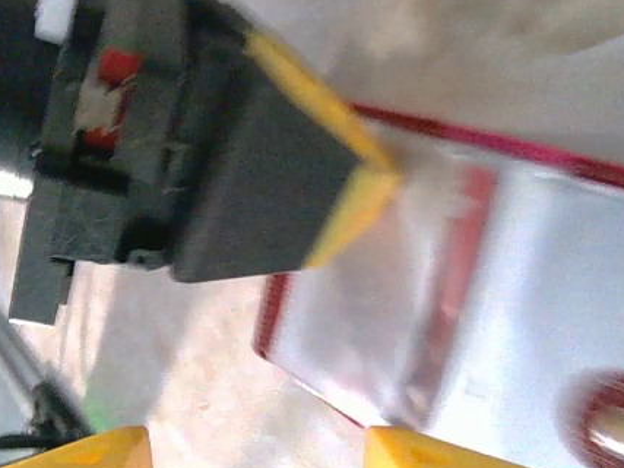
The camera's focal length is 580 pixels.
(1) Depth-wise, the surface at (206, 439) or the card holder located at (607, 261): which comes first?
Solution: card holder located at (607, 261)
(2) Between the card holder located at (607, 261) and the surface at (198, 186), what's the distance, in inches? Round it. Just the number.
Solution: 4
(3) Measure how far the surface at (196, 107) and the surface at (167, 334) are from each other. Answer in inches. Round it. Just the number.
Solution: 8
(4) Quick sanity check: the surface at (43, 263) more than 6.8 in out from the camera? (yes/no)
Solution: No
(5) Please tell me the depth of the surface at (196, 107) as seen from the camera. Answer in inches. Round it. Just the number.
Solution: 5
(6) In three-dimensional space, how far apart are the surface at (434, 206) and the surface at (206, 439), in inches? Round it. Just the number.
Solution: 7
